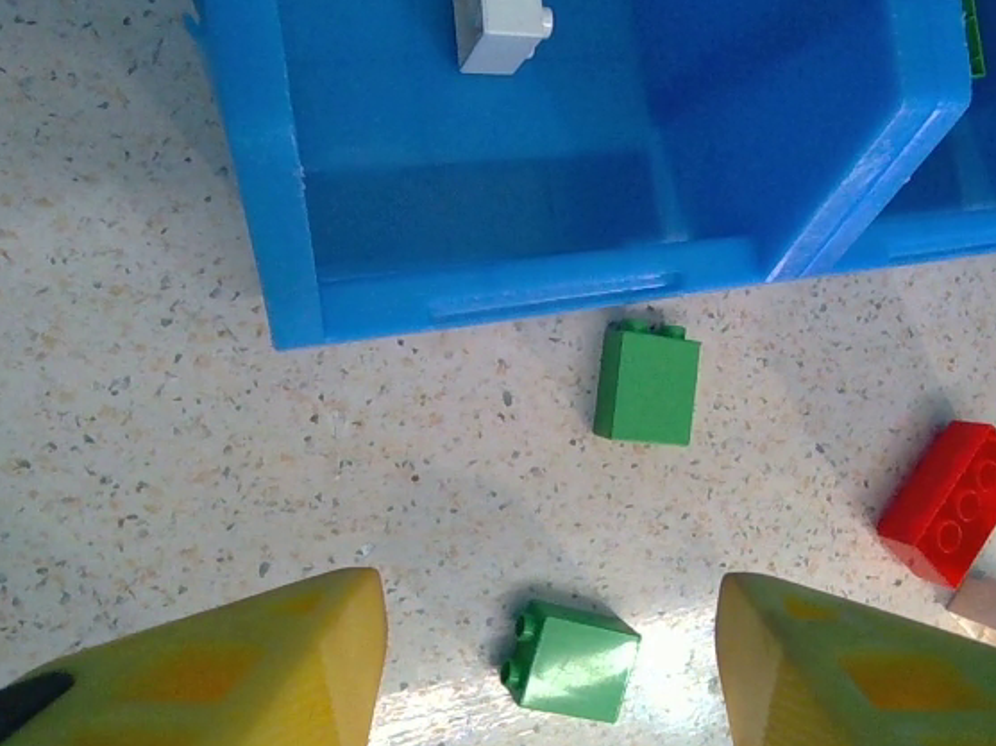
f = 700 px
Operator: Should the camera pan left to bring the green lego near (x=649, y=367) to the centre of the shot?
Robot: no
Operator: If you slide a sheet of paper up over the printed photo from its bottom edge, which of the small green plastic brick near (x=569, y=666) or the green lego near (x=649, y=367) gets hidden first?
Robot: the small green plastic brick
